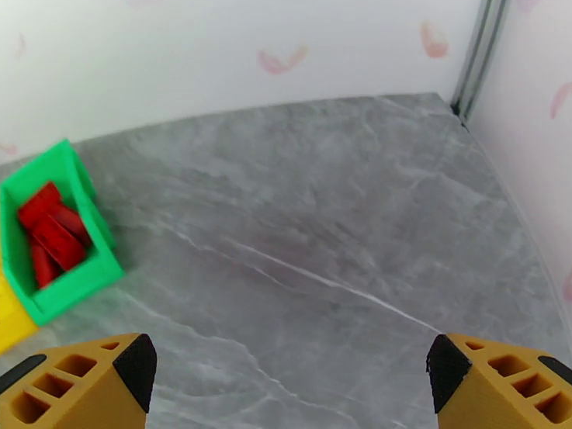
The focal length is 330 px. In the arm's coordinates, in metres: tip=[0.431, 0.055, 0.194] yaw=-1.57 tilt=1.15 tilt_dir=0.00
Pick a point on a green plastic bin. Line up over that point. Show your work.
Green plastic bin: pixel (60, 164)
Where the gripper would land: (297, 393)
Offset right in the image: about -0.279 m
Offset up in the image: about 0.209 m
Image right, in the arm's axes = (cos(yaw), sin(yaw)) = (cos(-1.57), sin(-1.57)) = (0.001, -1.000)
Image up, in the arm's axes = (-sin(yaw), cos(yaw)) = (1.000, 0.001)
Move = offset right * image right + offset up * image up = -0.279 * (0.001, -1.000) + 0.209 * (1.000, 0.001) = (0.209, 0.279) m
New position = tip + move = (0.431, 0.055) + (0.209, 0.279) = (0.640, 0.334) m
Length of the move = sqrt(0.209^2 + 0.279^2) = 0.349 m
Lined up before the move (within 0.02 m)? 0.349 >= 0.02, so no
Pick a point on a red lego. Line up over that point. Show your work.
Red lego: pixel (32, 212)
Where the gripper would land: (297, 393)
Offset right in the image: about -0.304 m
Offset up in the image: about 0.146 m
Image right, in the arm's axes = (cos(yaw), sin(yaw)) = (cos(-1.57), sin(-1.57)) = (0.001, -1.000)
Image up, in the arm's axes = (-sin(yaw), cos(yaw)) = (1.000, 0.001)
Move = offset right * image right + offset up * image up = -0.304 * (0.001, -1.000) + 0.146 * (1.000, 0.001) = (0.146, 0.304) m
New position = tip + move = (0.431, 0.055) + (0.146, 0.304) = (0.577, 0.359) m
Length of the move = sqrt(0.146^2 + 0.304^2) = 0.337 m
Lined up before the move (within 0.02 m)? 0.337 >= 0.02, so no
